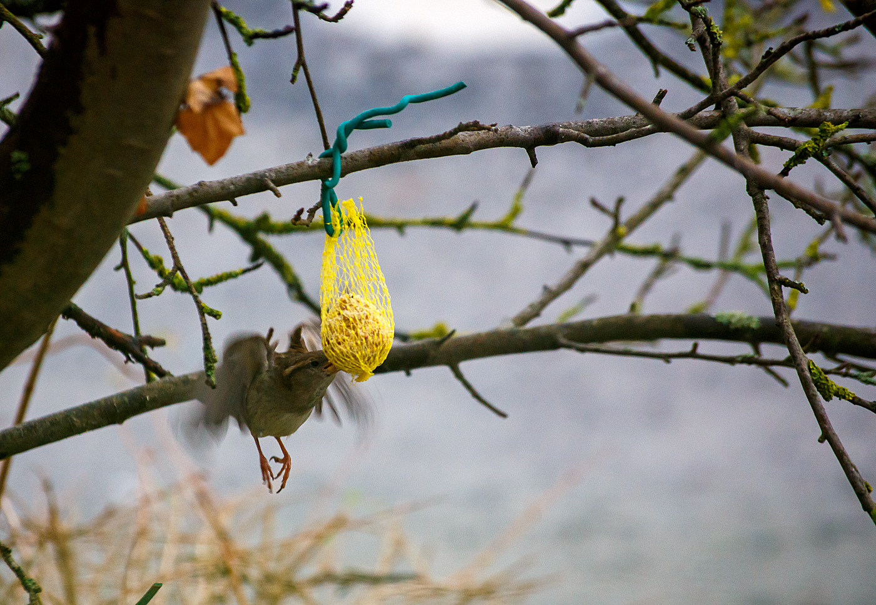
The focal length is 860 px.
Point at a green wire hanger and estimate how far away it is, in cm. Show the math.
Pixel: (363, 125)
Edges: (320, 197), (458, 81)
Size in the image = sqrt((458 - 320)^2 + (197 - 81)^2) = 180 px
True size: about 13.8 cm
Depth = focal length * true size / size in the image = 860 * 13.8 / 180 = 65.9 cm
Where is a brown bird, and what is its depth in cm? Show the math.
Pixel: (273, 392)
Edges: (189, 419), (348, 375)
Size in the image = sqrt((348 - 189)^2 + (419 - 375)^2) = 165 px
True size: about 14.9 cm
Depth = focal length * true size / size in the image = 860 * 14.9 / 165 = 77.7 cm
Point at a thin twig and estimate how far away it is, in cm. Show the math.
Pixel: (680, 354)
Edges: (559, 342), (792, 363)
Size in the image = sqrt((792 - 559)^2 + (363 - 342)^2) = 234 px
True size: about 24.6 cm
Depth = focal length * true size / size in the image = 860 * 24.6 / 234 = 90.4 cm
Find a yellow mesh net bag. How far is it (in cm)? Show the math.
Pixel: (353, 297)
Edges: (346, 201), (360, 381)
Size in the image = sqrt((360 - 346)^2 + (381 - 201)^2) = 181 px
True size: about 15.9 cm
Depth = focal length * true size / size in the image = 860 * 15.9 / 181 = 75.5 cm
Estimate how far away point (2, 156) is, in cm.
56.1
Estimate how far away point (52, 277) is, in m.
0.58
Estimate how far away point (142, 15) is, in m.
0.52
